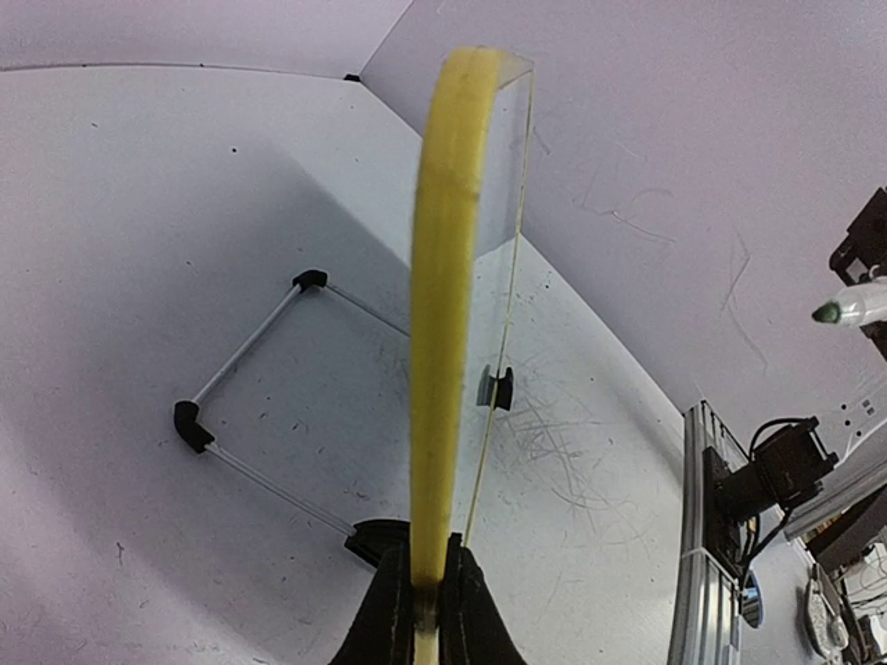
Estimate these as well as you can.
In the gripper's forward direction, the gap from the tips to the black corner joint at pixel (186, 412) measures 9.6 centimeters.
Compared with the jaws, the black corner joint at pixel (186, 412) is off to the left.
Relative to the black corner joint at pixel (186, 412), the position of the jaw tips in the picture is lower.
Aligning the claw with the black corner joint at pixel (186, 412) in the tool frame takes 11.4 centimeters left and 3.3 centimeters down.
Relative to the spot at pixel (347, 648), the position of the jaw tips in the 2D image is higher.
